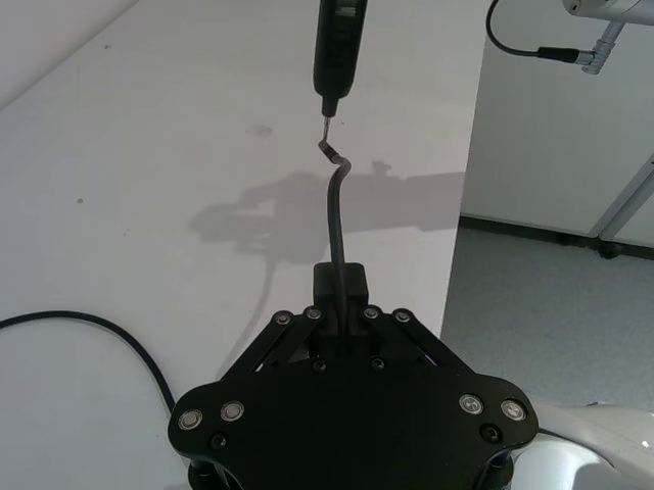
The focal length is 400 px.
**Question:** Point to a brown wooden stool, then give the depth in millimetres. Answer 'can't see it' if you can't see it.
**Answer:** can't see it

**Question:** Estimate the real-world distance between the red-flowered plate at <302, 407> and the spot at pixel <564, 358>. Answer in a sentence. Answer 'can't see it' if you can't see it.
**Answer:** can't see it

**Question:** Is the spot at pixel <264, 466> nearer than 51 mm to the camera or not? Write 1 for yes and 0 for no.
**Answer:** 0

